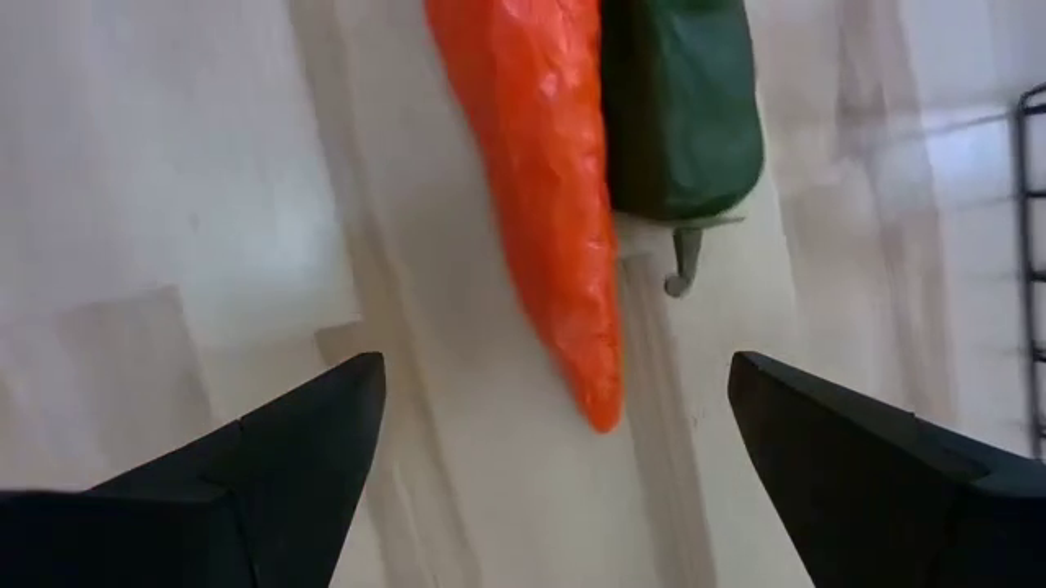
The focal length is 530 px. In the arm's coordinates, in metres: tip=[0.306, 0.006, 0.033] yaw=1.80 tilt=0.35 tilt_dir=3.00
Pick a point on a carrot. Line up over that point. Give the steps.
Carrot: pixel (517, 43)
Going straight down, the gripper lands at: (544, 356)
Offset right in the picture ≈ -0.010 m
Offset up in the picture ≈ 0.072 m
Picture right, in the arm's axes = (cos(yaw), sin(yaw)) = (cos(1.80), sin(1.80)) = (-0.227, 0.974)
Picture up, in the arm's axes = (-sin(yaw), cos(yaw)) = (-0.974, -0.227)
Move = offset right × picture right + offset up × picture up = -0.010 × (-0.227, 0.974) + 0.072 × (-0.974, -0.227) = (-0.068, -0.026) m
New position = tip + move = (0.306, 0.006) + (-0.068, -0.026) = (0.238, -0.020) m
Length of the move = √((-0.068)² + (-0.026)²) = 0.073 m
Lined up to begin with (within 0.02 m)? 0.073 ≥ 0.02, so no
